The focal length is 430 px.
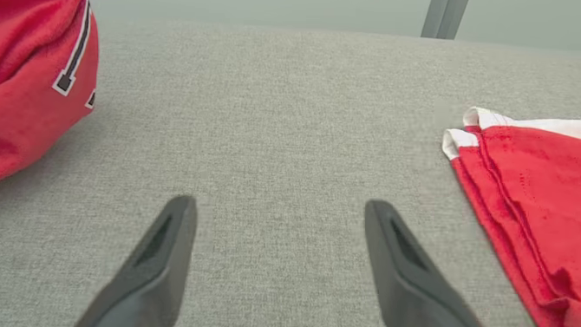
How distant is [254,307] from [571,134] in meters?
0.260

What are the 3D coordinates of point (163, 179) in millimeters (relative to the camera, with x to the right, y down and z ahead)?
(-72, 9, 236)

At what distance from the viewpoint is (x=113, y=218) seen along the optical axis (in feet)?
0.694

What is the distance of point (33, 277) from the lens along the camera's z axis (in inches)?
7.21

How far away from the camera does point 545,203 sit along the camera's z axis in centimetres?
25.1

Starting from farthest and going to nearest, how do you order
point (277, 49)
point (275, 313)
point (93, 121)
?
point (277, 49) > point (93, 121) > point (275, 313)

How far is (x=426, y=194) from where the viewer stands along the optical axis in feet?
0.821

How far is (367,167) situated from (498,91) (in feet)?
0.526

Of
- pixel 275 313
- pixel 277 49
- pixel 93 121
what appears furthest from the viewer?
pixel 277 49

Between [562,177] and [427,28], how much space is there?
1.674ft

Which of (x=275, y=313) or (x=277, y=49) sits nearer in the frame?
(x=275, y=313)

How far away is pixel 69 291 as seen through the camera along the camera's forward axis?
0.591 ft

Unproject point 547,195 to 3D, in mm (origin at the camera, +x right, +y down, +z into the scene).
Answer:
(152, 19, 256)

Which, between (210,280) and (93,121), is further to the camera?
(93,121)

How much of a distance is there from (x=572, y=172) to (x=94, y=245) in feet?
0.925

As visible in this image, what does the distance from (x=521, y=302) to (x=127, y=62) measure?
0.304 metres

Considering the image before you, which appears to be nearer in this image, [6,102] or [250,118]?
[6,102]

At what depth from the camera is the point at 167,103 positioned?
11.38 inches

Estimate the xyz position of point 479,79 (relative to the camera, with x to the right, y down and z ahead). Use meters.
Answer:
(0.155, -0.069, 0.362)

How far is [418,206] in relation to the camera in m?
0.243

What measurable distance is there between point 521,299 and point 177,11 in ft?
1.905

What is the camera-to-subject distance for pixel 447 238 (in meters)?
0.228

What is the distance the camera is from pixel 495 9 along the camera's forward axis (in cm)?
71.9
